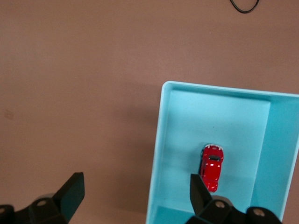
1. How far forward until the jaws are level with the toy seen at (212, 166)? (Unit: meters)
It's 0.214 m.
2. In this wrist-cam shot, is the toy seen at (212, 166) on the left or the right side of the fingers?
I'd say right.
